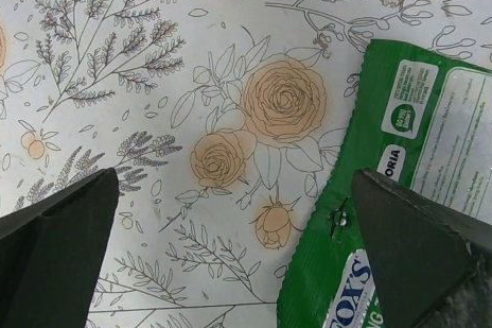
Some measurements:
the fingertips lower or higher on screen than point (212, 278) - Higher
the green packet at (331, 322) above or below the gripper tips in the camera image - Below
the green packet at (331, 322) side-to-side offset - Right: 3.9 centimeters
